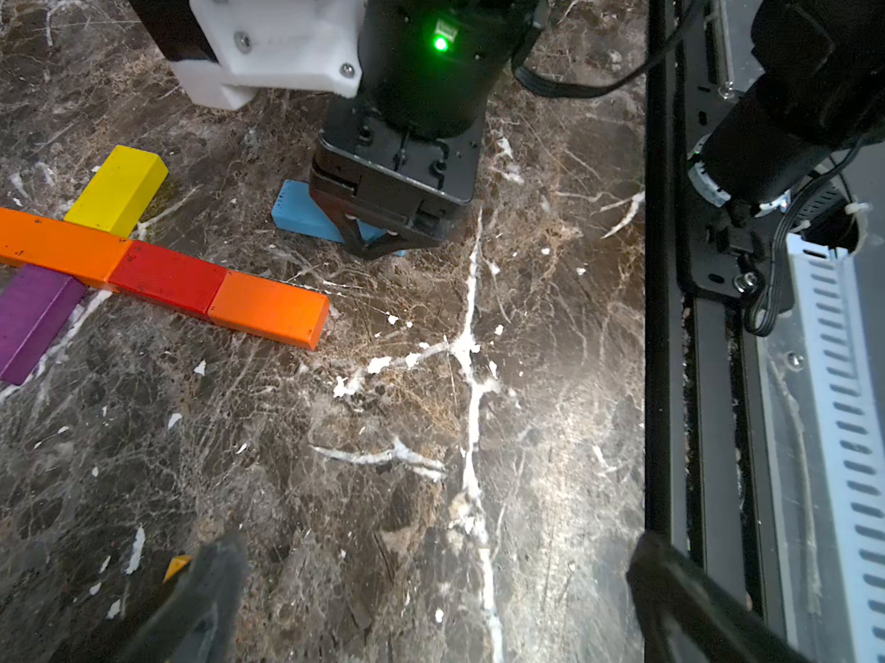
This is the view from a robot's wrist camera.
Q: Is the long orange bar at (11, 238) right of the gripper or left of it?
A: left
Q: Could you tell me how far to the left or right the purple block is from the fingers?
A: 21.9 cm left
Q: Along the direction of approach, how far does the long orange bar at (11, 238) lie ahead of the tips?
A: 16.4 cm
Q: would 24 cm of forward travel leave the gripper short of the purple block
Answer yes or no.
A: no
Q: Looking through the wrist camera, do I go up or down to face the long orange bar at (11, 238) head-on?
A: up
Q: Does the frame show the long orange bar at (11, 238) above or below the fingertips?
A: above
